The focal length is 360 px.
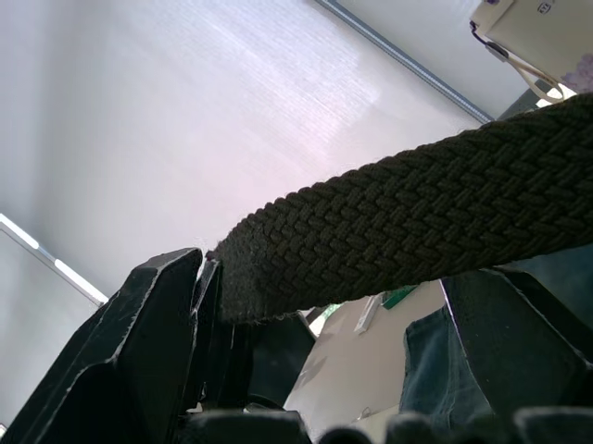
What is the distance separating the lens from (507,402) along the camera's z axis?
0.247 ft

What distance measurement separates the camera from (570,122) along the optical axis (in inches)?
2.65

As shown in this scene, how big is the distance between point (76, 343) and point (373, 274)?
0.056 meters

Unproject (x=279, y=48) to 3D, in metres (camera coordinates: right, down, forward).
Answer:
(-0.045, -0.417, 0.858)

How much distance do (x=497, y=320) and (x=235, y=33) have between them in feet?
3.120

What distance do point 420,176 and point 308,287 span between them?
0.110 feet

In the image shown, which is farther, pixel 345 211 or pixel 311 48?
pixel 311 48

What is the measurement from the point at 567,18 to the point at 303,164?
65.7 centimetres

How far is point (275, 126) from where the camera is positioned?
94.0 centimetres

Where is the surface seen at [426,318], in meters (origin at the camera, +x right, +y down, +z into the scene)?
(0.157, 0.117, 0.443)

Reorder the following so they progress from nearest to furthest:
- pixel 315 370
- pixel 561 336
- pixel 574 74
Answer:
pixel 561 336, pixel 574 74, pixel 315 370

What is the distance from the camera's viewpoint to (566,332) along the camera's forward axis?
64mm

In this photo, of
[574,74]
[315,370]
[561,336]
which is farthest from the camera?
[315,370]

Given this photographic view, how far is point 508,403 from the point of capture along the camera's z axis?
75 mm

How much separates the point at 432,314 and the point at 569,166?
408 mm

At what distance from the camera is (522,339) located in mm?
72

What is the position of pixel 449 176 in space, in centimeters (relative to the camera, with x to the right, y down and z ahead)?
(2.9, -0.9, 7.0)

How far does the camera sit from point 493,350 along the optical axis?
0.265 ft

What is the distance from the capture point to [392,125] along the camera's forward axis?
831 millimetres

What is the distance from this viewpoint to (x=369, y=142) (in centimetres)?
87.1

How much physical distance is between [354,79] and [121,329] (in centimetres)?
85.7

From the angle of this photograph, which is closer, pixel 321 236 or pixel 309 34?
pixel 321 236

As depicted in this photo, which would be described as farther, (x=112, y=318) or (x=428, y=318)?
(x=428, y=318)
